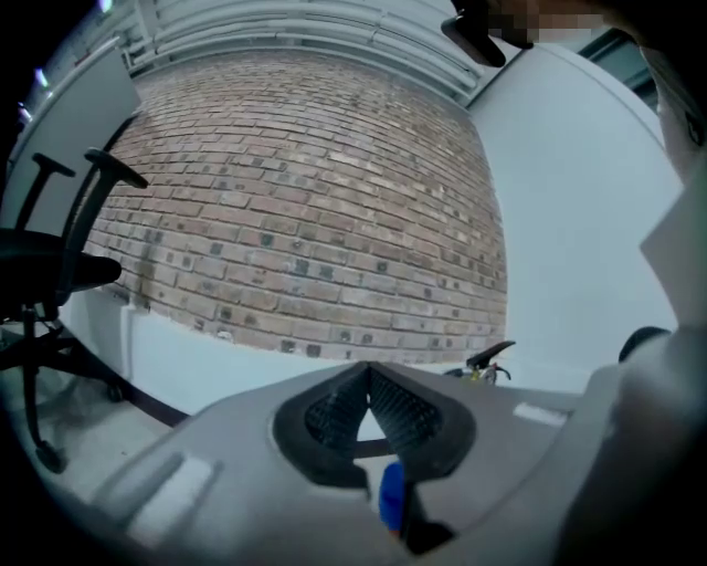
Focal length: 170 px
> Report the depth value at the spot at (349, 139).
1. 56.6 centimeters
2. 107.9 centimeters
1
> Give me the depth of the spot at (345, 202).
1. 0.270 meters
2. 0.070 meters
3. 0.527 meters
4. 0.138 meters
3
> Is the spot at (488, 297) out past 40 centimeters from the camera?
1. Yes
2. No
1
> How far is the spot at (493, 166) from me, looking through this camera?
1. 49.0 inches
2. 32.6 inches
2
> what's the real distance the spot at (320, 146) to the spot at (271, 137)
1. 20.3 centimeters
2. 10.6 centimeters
1
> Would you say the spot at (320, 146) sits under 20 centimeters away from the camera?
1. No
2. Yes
1
